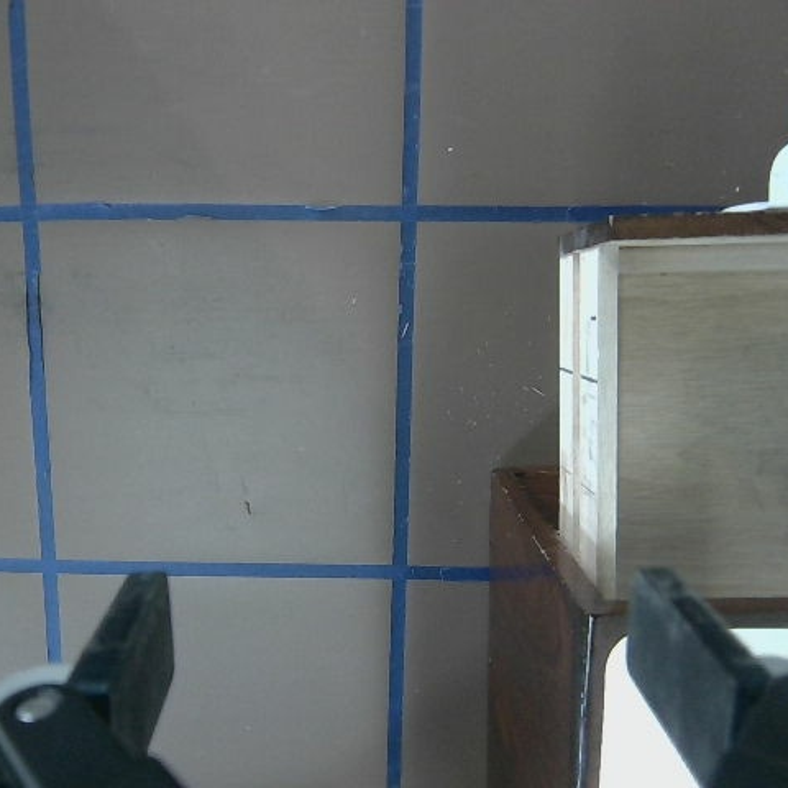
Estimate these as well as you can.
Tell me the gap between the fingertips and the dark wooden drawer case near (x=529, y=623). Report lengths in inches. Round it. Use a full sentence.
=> From the end effector fingertips to the dark wooden drawer case near (x=529, y=623) it is 10 in.
